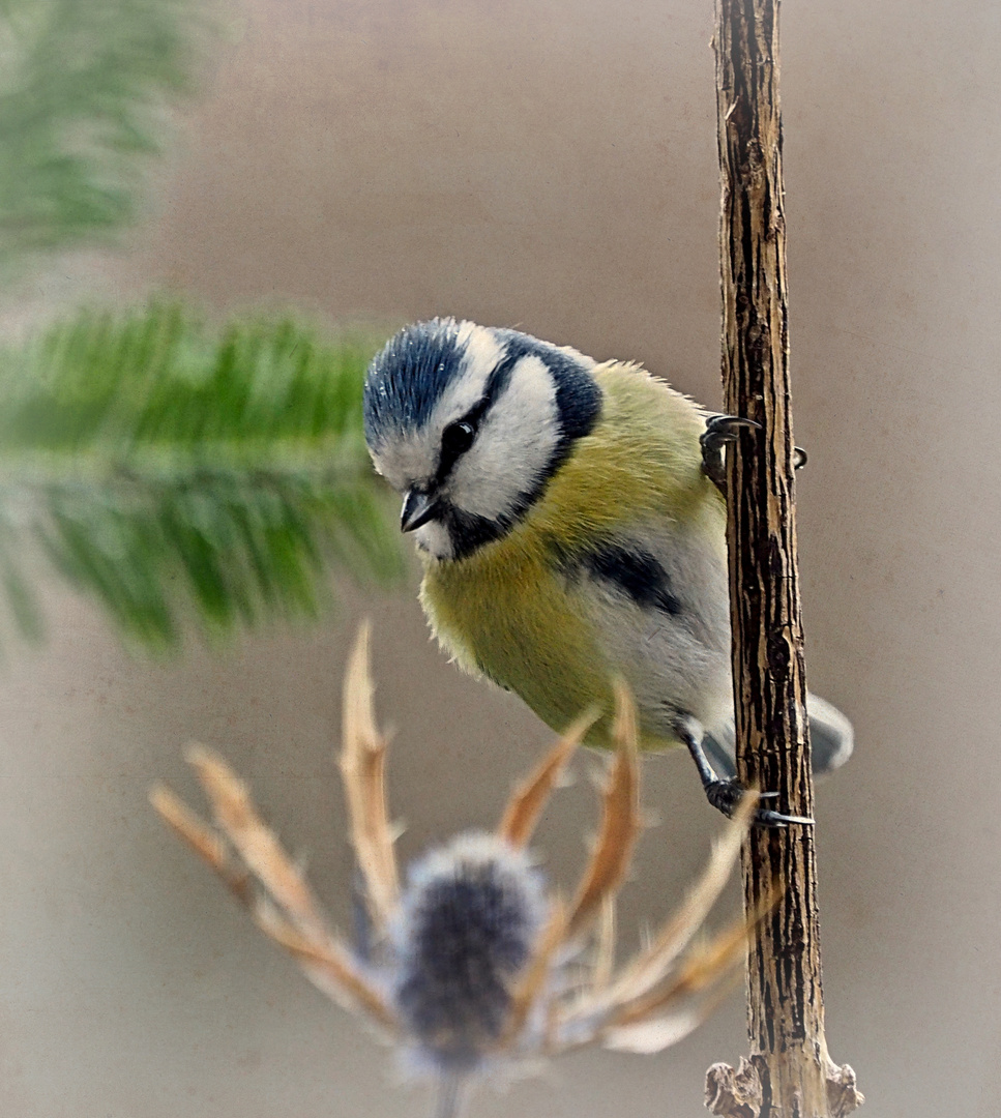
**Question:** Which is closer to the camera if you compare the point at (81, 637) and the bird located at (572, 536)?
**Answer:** Depth-wise, of the point at (81, 637) and the bird located at (572, 536), the nearer is the bird located at (572, 536).

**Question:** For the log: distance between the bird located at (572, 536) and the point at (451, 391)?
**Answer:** As the crow flies, the bird located at (572, 536) to the point at (451, 391) is 2.9 centimetres.

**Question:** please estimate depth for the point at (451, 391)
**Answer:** The distance from the camera to the point at (451, 391) is 20.6 centimetres.

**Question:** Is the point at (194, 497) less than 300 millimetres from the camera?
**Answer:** yep

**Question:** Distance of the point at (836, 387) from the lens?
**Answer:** From the lens, the point at (836, 387) is about 26.0 centimetres away.

